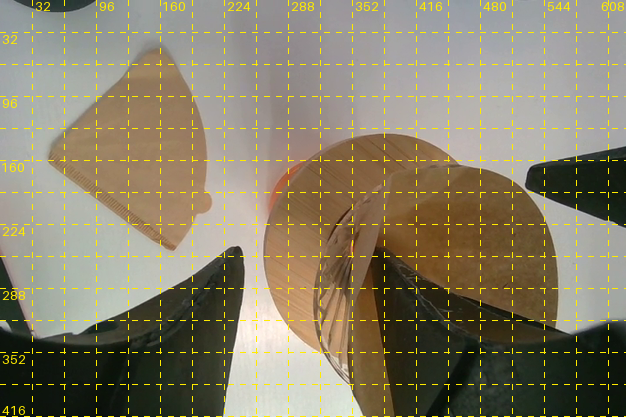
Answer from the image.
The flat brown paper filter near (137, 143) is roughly 11.4cm across.
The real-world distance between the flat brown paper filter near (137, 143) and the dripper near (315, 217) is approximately 18.2cm.
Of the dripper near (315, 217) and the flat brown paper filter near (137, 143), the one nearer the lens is the dripper.
